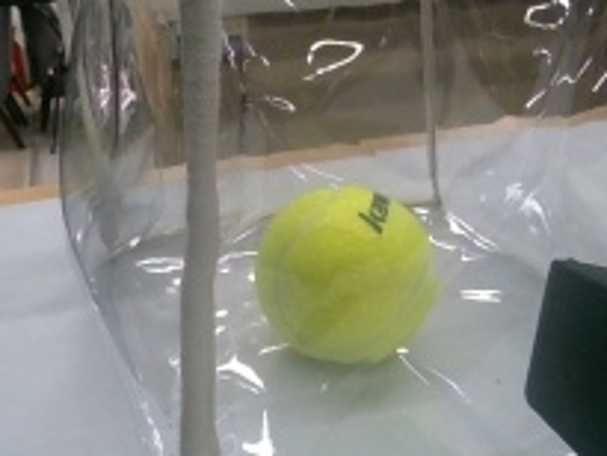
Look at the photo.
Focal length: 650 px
From the lens, the spot at pixel column 267, row 267 is about twenty-seven centimetres away.
The camera sees the spot at pixel column 303, row 291 at a depth of twenty-five centimetres.
The spot at pixel column 416, row 297 is farther from the camera than the spot at pixel column 270, row 451 by five centimetres.
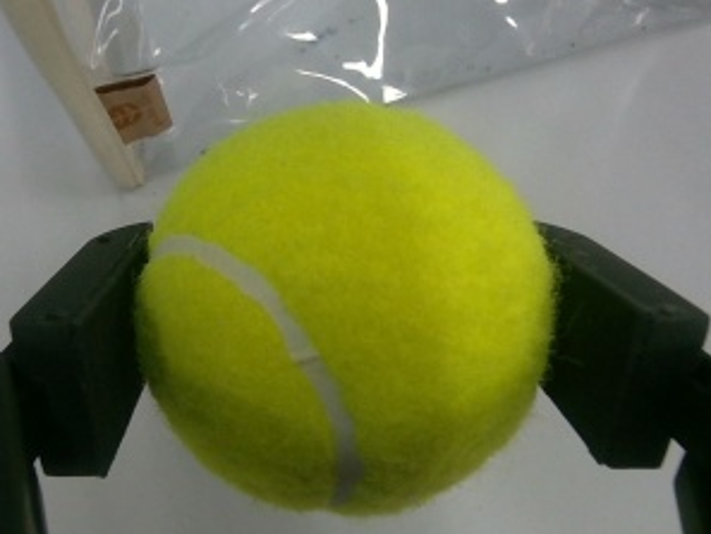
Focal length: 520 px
From the lens, the spot at pixel column 697, row 288 is about twenty centimetres away.
The camera sees the spot at pixel column 104, row 13 at a depth of twenty centimetres.
The spot at pixel column 645, row 204 is farther from the camera than the spot at pixel column 216, row 264 by thirteen centimetres.
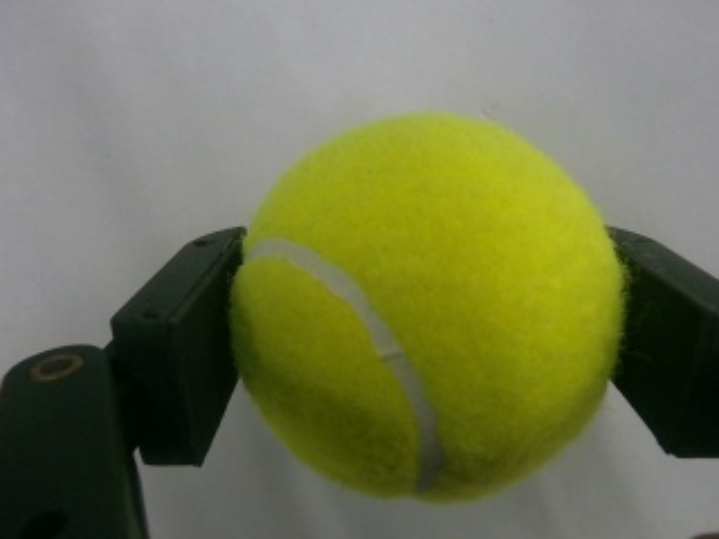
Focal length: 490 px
From the lens, the spot at pixel column 115, row 75 is about fifteen centimetres away.
The camera sees the spot at pixel column 567, row 508 at a depth of thirteen centimetres.
The spot at pixel column 82, row 183 is farther from the camera than the spot at pixel column 288, row 252 by seven centimetres.
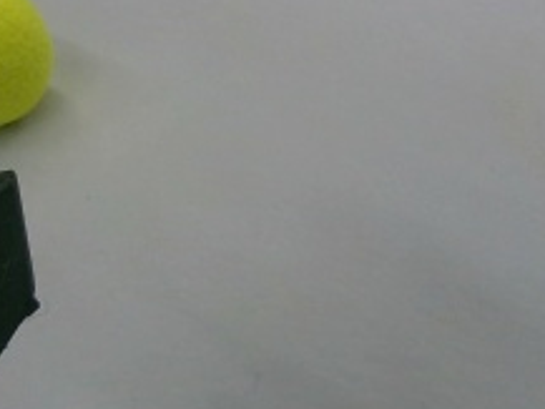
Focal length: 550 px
From the lens, the spot at pixel column 69, row 74 is about twenty-seven centimetres away.
The camera sees the spot at pixel column 325, row 222 at a depth of twenty-two centimetres.
The spot at pixel column 84, row 164 is farther from the camera than the spot at pixel column 405, row 372 by six centimetres.
